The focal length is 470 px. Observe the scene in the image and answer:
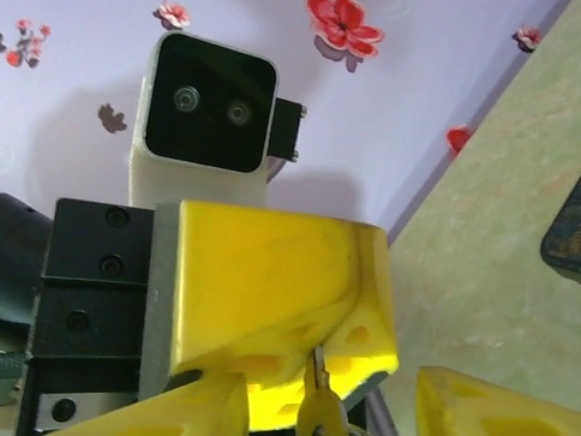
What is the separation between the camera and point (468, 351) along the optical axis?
14.75 inches

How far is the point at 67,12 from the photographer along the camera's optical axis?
613 mm

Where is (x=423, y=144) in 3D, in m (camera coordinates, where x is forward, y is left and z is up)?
(0.689, -0.199, 0.110)

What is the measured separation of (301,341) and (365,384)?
29 millimetres

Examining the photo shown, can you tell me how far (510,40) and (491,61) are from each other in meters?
0.042

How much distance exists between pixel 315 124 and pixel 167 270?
59.8 cm

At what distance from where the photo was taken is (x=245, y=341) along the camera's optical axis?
8.2cm

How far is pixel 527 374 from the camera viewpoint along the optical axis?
0.307 metres

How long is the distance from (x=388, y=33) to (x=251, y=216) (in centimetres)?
64.0

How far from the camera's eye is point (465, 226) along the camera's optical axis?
1.622ft

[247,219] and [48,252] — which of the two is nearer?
[247,219]

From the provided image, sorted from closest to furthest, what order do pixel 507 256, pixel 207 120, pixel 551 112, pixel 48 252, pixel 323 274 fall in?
pixel 323 274 < pixel 48 252 < pixel 207 120 < pixel 507 256 < pixel 551 112

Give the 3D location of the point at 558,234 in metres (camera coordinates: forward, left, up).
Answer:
(0.230, -0.137, -0.009)

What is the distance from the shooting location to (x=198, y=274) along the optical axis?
87mm

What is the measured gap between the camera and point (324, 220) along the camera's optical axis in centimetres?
8.4

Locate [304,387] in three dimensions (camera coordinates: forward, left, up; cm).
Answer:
(10.1, -0.3, -3.6)

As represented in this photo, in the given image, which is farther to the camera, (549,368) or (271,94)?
(549,368)

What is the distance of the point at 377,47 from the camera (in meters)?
0.657

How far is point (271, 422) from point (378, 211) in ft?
2.011

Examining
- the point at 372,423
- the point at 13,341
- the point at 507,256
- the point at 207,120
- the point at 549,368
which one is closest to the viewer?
the point at 207,120

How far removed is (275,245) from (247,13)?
624 millimetres

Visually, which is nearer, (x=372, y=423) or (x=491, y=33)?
(x=372, y=423)

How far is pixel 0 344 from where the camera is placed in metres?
0.201
